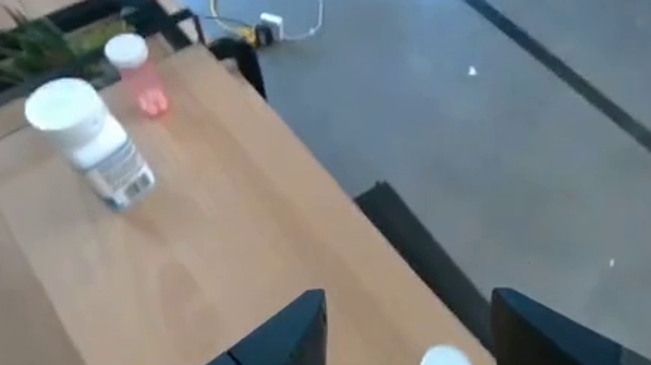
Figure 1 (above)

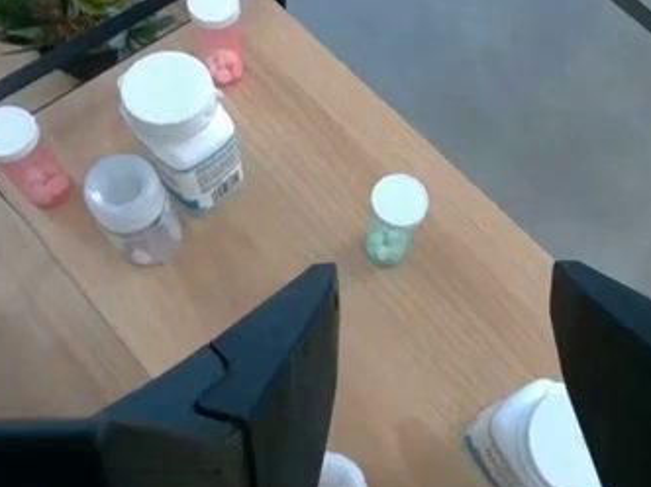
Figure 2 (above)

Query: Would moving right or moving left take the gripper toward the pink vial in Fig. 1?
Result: Left.
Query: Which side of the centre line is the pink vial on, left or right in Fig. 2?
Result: Left.
